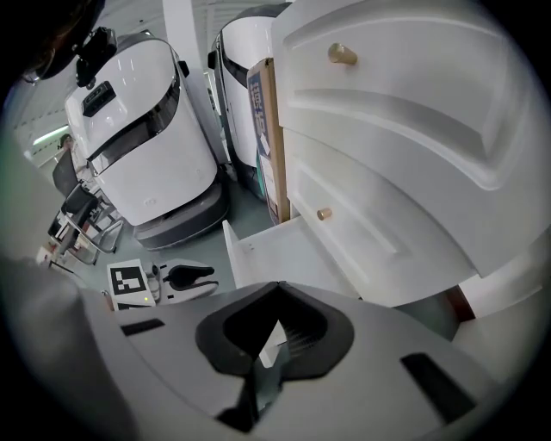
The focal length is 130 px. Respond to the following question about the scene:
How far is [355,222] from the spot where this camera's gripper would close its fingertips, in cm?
15.3

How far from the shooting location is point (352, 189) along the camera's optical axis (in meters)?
0.165

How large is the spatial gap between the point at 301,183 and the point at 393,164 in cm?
21.9

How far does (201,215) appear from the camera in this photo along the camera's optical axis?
60.4 cm

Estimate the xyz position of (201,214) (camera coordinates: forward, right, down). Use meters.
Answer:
(0.602, -0.399, -0.029)

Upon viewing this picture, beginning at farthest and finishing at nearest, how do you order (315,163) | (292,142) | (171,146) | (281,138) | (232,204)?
1. (232,204)
2. (171,146)
3. (281,138)
4. (292,142)
5. (315,163)

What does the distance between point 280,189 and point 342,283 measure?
384 millimetres

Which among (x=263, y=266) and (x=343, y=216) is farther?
(x=263, y=266)

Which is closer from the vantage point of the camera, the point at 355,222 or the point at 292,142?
the point at 355,222

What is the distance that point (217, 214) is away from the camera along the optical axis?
0.671 m

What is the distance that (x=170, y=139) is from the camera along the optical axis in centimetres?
37.1

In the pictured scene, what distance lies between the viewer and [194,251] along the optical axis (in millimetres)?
639

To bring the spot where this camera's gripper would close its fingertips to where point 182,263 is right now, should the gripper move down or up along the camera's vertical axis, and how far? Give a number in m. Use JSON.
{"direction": "down", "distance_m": 0.038}

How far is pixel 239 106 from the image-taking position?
0.476 meters

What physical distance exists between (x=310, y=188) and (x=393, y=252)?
0.195 meters

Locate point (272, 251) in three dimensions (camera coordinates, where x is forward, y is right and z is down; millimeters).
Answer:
(493, -28, 117)

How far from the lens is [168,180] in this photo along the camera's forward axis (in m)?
0.453

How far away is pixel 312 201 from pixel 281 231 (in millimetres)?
243

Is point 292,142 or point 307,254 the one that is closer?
point 292,142

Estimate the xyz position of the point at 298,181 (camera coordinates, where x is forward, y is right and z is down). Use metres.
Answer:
(0.309, 0.045, -0.096)

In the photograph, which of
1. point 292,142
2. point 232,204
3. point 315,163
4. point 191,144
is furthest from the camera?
point 232,204

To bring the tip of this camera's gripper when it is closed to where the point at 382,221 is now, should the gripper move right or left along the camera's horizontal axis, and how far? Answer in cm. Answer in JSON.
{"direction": "right", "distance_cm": 13.3}

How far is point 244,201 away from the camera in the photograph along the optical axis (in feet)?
2.901

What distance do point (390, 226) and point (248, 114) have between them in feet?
2.142

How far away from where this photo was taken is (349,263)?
23.2 centimetres

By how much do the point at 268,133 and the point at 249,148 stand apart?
0.366 metres

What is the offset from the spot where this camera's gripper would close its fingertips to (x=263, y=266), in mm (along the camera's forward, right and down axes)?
(355, -52, 115)
